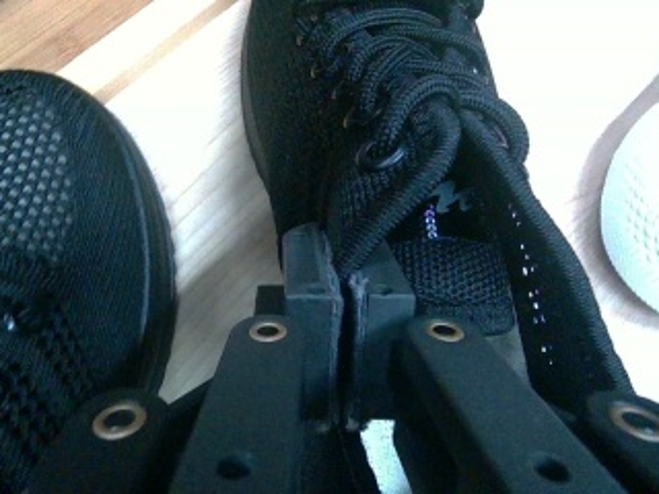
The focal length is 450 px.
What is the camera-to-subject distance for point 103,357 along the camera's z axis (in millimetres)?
134

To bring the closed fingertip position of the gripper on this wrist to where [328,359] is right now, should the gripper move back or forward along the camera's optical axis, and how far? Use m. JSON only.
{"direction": "back", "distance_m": 0.030}

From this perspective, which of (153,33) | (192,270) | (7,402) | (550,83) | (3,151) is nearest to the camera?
(7,402)

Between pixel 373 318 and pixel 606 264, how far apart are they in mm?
163

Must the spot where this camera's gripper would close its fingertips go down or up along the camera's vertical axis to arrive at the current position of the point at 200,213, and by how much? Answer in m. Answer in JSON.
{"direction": "up", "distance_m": 0.022}

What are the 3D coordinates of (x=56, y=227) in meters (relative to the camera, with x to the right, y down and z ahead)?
(-0.086, -0.006, 0.133)

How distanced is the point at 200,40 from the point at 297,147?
11.7 centimetres

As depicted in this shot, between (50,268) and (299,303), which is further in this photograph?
(50,268)

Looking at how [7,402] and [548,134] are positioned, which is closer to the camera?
[7,402]

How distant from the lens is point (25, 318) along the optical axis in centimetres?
12.2

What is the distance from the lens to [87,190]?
14.2 cm

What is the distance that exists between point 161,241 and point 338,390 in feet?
0.36

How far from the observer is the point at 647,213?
0.17 meters

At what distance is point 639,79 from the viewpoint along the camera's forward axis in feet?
0.76

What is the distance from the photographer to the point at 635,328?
19.6 centimetres

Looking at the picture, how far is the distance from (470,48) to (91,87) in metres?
0.16

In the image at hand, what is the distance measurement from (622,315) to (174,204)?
0.640 ft

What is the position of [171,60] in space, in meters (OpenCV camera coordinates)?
(-0.075, -0.089, 0.207)

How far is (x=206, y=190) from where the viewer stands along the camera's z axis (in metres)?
0.19

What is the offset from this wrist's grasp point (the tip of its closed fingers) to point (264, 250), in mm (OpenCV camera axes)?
(-27, -6, 74)

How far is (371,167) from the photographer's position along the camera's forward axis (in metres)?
0.10

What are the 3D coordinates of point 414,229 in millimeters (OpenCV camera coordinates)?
(20, -4, 111)

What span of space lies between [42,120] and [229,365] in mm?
126

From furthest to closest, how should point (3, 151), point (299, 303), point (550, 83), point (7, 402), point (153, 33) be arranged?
point (550, 83)
point (153, 33)
point (3, 151)
point (7, 402)
point (299, 303)

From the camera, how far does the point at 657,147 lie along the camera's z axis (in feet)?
0.60

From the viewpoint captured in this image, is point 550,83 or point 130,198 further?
point 550,83

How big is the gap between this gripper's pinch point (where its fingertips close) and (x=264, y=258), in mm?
78
